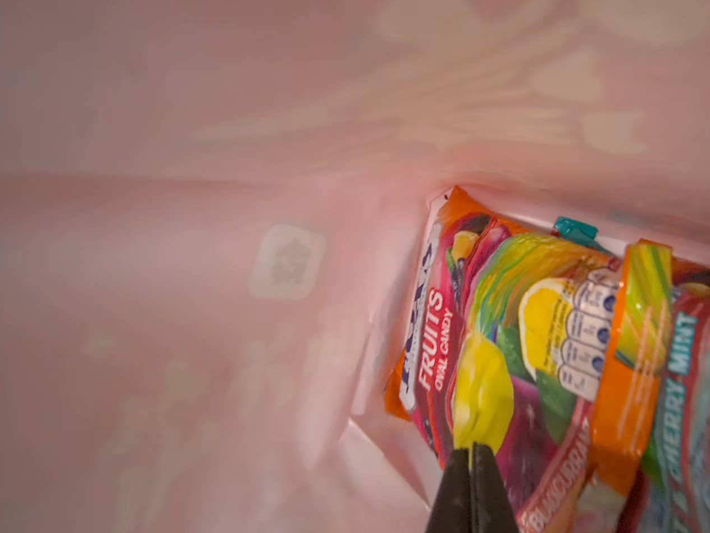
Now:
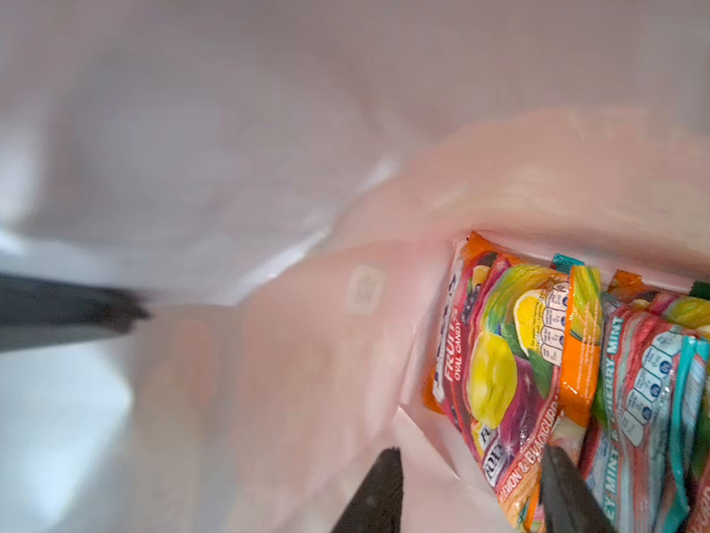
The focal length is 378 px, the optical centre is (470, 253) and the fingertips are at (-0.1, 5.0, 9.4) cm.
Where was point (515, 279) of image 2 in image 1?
[520, 256]
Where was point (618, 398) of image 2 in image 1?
[694, 449]
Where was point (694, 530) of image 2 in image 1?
out of view
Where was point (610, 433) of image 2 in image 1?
[670, 495]
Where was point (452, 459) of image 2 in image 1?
[422, 485]
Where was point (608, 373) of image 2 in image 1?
[671, 404]
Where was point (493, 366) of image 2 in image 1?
[479, 385]
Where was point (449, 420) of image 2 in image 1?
[421, 437]
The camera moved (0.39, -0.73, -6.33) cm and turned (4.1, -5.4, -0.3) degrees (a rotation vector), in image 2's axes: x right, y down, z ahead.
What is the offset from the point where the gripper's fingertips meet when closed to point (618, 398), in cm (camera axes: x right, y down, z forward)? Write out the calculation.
Same point in image 1: (694, 449)
Lens distortion: small
Without the rotation = (694, 449) rotated by (-4.1, 5.4, 0.3) degrees = (755, 501)
Disparity in x = 755 - 618 = 137 px
Pixels from centre = 755 - 470 = 285 px
Depth = (focal length * move right - pixels from centre * move ahead) / disparity = (378 * 0.39 - 285 * (-6.33)) / 137 = (147.42 - (-1804.05)) / 137 = 1951.47 / 137 = 14.2 cm
Right of the camera ≈ 5.6 cm
Down from the camera ≈ 5.1 cm
Offset = (right, down, depth) - fingertips = (5.6, 5.1, 14.2) - (-0.1, 5.0, 9.4) = (5.7, 0.1, 4.8) cm
Would closing now pinch that exact spot? no
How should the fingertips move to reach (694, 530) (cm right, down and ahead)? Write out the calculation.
Same point in image 1: out of view, so can't triangulate
Estimated depth ≈ 11.7 cm
Right of the camera ≈ 7.0 cm
Down from the camera ≈ 8.0 cm
Offset = (right, down, depth) - fingertips = (7.0, 8.0, 11.7) - (-0.1, 5.0, 9.4) = (7.1, 3.0, 2.3) cm
Would closing now pinch that exact spot? no
